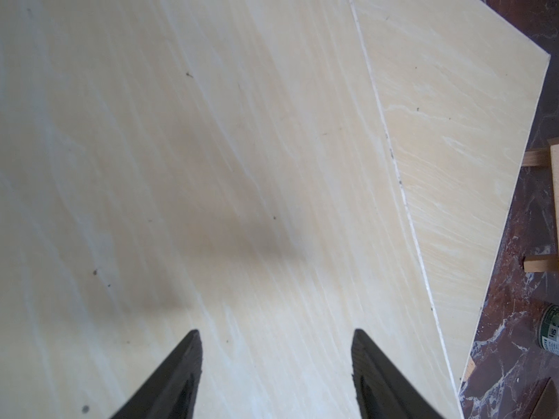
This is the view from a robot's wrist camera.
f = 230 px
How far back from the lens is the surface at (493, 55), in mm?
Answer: 182 mm
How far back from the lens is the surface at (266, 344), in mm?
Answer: 121 mm
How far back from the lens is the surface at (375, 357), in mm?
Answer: 77 mm
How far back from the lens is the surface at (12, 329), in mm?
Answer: 92 mm
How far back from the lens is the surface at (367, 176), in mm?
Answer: 138 mm
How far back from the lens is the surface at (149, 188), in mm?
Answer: 105 mm
